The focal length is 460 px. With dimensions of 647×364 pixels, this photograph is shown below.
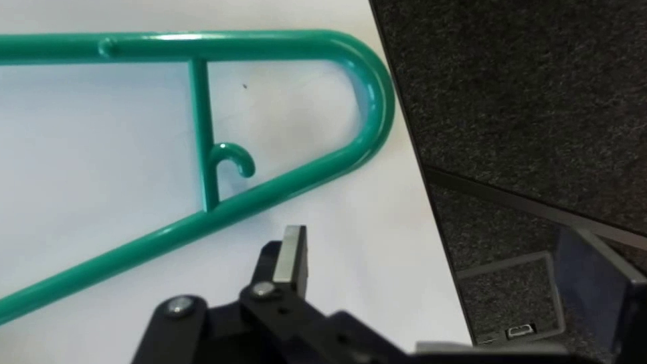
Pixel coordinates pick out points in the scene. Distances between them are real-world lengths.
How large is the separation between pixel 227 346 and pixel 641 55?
993 millimetres

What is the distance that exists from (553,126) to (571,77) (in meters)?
0.097

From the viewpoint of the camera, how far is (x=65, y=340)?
187mm

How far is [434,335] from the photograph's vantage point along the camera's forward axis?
17.5 cm

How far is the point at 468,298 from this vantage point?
0.996 metres

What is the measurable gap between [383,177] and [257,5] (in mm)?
68

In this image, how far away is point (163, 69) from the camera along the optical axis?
0.150 m

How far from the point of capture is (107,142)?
0.159 meters

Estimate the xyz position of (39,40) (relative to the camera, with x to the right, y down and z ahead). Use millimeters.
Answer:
(-86, -43, 142)

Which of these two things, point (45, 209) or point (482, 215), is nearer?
point (45, 209)

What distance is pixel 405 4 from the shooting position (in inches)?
32.93

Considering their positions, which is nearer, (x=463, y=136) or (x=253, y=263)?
(x=253, y=263)

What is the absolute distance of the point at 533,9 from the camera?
825 millimetres

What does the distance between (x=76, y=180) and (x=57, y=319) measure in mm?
60

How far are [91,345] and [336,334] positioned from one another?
0.139 m

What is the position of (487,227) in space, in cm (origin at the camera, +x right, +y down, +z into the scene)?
(34.4, 9.6, 94.7)

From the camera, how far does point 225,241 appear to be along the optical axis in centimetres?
16.9

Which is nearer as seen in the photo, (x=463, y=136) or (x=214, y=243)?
(x=214, y=243)

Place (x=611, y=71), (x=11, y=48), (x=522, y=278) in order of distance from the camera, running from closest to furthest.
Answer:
1. (x=11, y=48)
2. (x=611, y=71)
3. (x=522, y=278)

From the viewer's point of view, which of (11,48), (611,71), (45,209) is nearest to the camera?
(11,48)

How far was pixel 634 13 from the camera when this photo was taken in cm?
81.8

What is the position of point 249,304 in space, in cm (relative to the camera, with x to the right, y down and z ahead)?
(-1.8, 2.9, 11.0)

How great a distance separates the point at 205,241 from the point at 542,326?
103.8 cm
